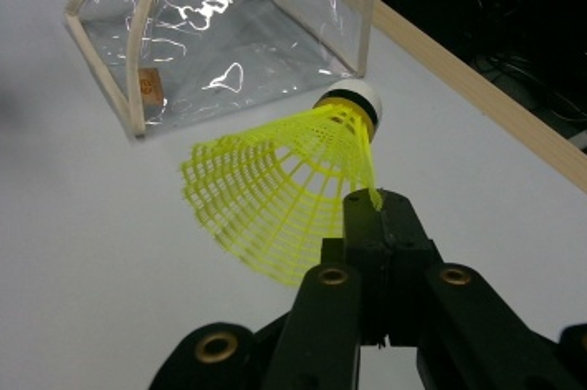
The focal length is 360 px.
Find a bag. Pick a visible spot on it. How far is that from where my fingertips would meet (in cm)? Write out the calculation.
Where the fingertips would meet: at (371, 218), depth ≈ 11.2 cm
Bag: at (190, 60), depth ≈ 37.5 cm
Forward = object depth − fingertip depth = 37.5 − 11.2 = 26.3 cm
Right of the fingertips ≈ -16.9 cm
Down from the fingertips ≈ -15.1 cm
Distance = √(forward² + right² + down²) = √(26.3² + (-16.9)² + (-15.1)²) = 34.7 cm
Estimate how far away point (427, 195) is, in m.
0.32
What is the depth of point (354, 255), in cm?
8.0
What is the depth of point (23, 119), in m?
0.30
